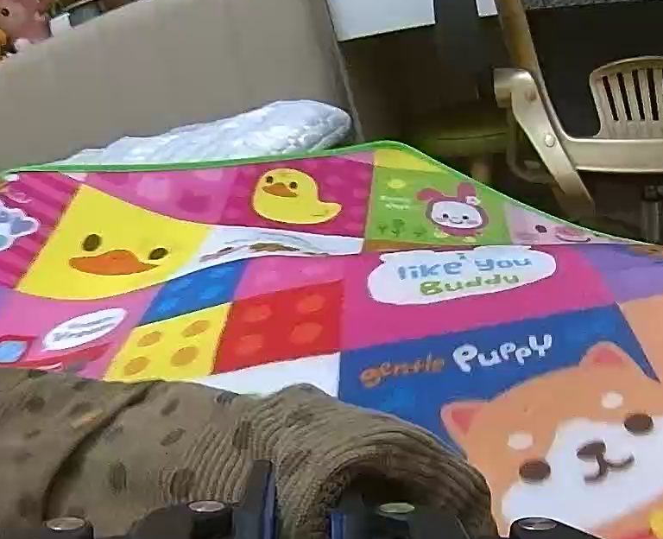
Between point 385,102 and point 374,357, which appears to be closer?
point 374,357

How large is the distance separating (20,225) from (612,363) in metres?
0.66

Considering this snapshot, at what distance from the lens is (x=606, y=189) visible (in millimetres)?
930

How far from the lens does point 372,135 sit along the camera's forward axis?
1435 millimetres

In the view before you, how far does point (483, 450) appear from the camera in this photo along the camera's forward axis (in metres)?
0.32

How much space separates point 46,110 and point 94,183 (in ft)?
3.08

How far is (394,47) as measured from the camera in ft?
5.04

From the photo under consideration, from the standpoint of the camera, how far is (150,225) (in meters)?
0.79

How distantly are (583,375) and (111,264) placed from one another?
54.6 centimetres

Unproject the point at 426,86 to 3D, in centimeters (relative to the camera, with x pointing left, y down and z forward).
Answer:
(-24.4, -46.8, 160.5)

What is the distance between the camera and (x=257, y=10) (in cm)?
129.9

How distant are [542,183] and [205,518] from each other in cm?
99.0

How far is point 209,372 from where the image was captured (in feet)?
1.48

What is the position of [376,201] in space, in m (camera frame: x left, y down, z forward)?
(-0.062, -0.092, 0.881)

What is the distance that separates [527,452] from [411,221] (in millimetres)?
555

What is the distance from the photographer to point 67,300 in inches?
25.74

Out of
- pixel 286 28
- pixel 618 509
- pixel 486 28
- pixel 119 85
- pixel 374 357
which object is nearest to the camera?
pixel 618 509

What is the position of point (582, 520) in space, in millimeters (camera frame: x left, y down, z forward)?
(-115, 111, 262)

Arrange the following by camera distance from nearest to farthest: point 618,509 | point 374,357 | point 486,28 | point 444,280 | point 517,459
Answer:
point 618,509 → point 517,459 → point 374,357 → point 444,280 → point 486,28

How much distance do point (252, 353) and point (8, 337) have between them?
0.30 meters

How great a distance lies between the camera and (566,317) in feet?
1.33

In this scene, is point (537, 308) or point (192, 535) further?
point (537, 308)

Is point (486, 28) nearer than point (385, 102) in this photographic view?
Yes
